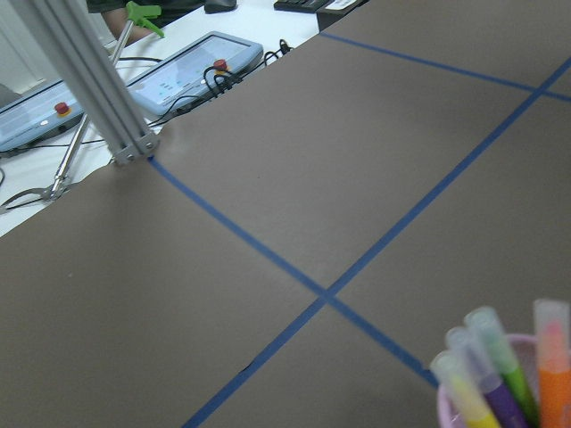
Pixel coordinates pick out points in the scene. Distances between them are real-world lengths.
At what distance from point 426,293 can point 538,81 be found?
0.36 meters

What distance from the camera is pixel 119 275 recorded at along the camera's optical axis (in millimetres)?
463

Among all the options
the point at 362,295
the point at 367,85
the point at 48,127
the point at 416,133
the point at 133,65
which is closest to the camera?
the point at 362,295

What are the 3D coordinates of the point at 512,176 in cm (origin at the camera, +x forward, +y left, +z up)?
(43.7, -24.0, 4.1)

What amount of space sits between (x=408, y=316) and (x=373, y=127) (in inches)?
10.78

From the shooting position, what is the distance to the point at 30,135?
90.4 centimetres

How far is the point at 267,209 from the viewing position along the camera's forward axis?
1.585ft

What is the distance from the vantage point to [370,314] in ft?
1.20

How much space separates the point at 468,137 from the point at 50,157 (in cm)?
80.4

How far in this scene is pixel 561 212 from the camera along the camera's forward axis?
39.4 centimetres

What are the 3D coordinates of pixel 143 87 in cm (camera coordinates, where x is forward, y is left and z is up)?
(93.8, 32.2, 29.0)

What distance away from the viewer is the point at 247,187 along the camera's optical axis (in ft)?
1.69

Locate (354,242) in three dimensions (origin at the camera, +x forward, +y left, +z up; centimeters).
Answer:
(42.4, -7.1, -2.7)

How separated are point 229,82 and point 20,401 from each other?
1.893 feet

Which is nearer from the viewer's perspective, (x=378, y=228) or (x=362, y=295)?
(x=362, y=295)

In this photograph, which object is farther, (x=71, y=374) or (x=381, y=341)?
(x=71, y=374)

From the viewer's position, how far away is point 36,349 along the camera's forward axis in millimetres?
419

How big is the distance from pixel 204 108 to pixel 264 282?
36.6 centimetres

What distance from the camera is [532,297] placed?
1.132 ft

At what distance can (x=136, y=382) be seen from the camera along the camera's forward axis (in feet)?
1.22

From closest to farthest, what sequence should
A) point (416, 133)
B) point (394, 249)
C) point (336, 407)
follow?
point (336, 407) < point (394, 249) < point (416, 133)

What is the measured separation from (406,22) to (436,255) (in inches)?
19.61

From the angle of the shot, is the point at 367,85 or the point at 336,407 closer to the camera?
the point at 336,407
